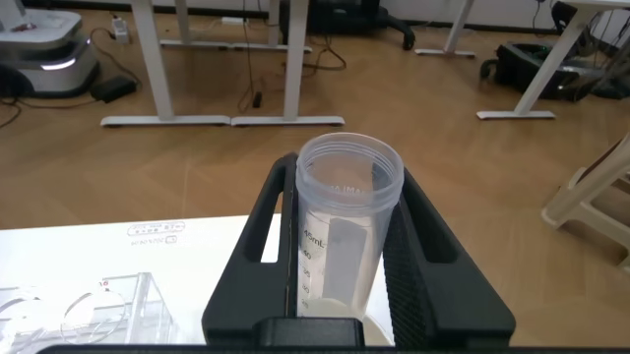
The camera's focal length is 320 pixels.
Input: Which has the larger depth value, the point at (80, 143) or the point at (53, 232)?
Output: Of the point at (80, 143) and the point at (53, 232), the one sitting further away is the point at (80, 143).
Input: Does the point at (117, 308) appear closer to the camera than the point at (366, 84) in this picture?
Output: yes
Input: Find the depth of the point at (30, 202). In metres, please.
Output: The depth at the point at (30, 202) is 1.15 m.
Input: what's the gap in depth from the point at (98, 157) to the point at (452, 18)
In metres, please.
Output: Behind the point at (98, 157), at a greater camera distance, sits the point at (452, 18), by 1.81 m.
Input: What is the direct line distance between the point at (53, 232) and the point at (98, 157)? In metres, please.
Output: As the crow flies, the point at (53, 232) to the point at (98, 157) is 1.27 m.
